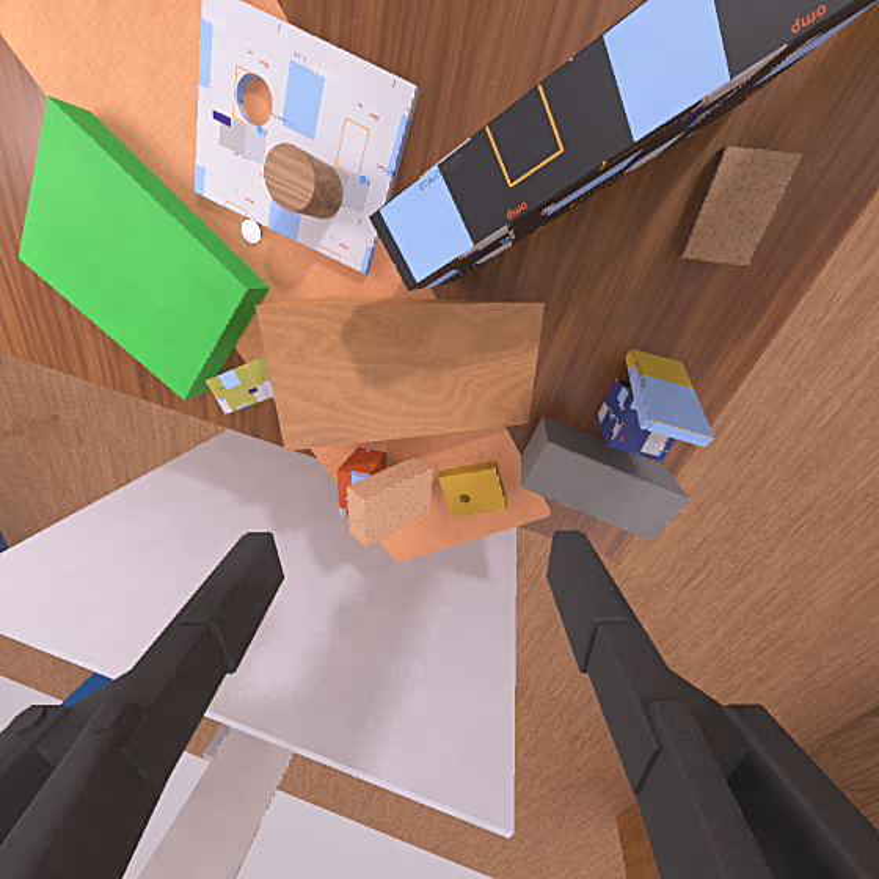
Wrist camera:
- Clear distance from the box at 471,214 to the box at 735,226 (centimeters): 1.7
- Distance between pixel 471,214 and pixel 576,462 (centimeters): 19.8
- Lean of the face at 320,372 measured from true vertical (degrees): 62
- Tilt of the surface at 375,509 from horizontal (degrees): 58
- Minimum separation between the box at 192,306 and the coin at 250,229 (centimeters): 1.8
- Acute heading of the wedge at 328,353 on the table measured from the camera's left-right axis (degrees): 1
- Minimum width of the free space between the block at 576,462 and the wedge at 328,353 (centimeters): 0.9
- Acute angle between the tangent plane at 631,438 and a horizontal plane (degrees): 0
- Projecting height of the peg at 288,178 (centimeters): 4.3
